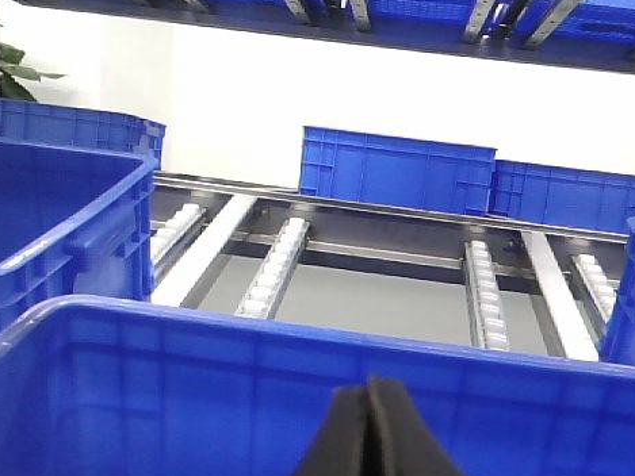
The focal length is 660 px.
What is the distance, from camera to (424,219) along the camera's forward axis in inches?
39.30

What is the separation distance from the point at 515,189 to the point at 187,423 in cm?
120.1

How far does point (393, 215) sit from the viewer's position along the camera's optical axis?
1.005m

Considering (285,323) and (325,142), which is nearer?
(285,323)

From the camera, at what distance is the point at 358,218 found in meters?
1.013

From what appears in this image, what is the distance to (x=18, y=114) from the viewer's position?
1.724 meters

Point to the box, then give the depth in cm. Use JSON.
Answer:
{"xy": [538, 390], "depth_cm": 40.8}

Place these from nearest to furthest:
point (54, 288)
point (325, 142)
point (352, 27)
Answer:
point (54, 288), point (325, 142), point (352, 27)

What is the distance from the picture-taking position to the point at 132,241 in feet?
2.271

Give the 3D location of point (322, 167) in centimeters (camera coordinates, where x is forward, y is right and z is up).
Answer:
(129.8, 1.1, 13.9)

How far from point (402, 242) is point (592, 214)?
69.6 centimetres

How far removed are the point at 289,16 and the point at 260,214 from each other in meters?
0.826

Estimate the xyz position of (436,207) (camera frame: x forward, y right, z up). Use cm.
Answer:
(128.3, 23.3, 6.0)

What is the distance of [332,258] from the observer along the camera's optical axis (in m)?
1.019

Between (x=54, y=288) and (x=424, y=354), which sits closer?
(x=424, y=354)

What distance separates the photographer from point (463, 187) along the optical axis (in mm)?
1270

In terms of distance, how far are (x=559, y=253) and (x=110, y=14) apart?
1329mm

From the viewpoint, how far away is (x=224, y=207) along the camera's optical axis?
102.6 cm
